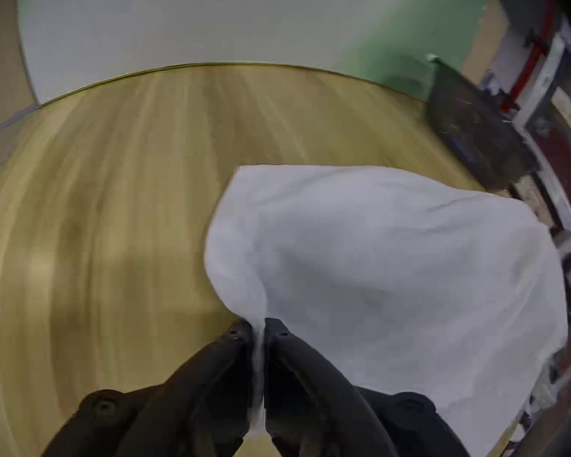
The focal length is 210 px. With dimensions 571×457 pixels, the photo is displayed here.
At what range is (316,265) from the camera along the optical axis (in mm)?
133

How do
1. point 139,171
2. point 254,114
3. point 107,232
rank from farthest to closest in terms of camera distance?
point 254,114
point 139,171
point 107,232

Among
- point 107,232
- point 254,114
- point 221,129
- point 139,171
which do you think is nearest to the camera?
point 107,232

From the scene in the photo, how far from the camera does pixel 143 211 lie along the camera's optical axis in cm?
13.3

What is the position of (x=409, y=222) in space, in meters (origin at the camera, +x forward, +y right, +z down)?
(0.175, 0.114, -0.005)

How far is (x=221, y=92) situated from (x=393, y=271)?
290 mm

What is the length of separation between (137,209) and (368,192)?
189 mm

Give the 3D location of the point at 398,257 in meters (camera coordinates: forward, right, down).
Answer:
(0.154, 0.090, 0.022)

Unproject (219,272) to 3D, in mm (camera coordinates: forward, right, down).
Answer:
(120, -39, 26)

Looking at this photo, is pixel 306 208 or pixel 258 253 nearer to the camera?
pixel 258 253

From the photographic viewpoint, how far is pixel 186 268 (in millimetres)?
123

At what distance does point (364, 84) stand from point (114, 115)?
0.512m

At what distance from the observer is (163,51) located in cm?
23.8

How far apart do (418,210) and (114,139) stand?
0.318 meters

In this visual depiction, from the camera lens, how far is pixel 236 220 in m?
0.136

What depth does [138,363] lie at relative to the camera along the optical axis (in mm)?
85

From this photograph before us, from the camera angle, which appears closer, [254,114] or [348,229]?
[348,229]

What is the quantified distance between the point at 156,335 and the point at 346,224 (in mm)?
146

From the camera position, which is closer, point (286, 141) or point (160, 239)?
point (160, 239)

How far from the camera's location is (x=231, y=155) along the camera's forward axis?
0.183 meters

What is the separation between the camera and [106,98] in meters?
0.194

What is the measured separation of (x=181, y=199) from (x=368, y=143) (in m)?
0.242

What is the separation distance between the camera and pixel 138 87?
217mm
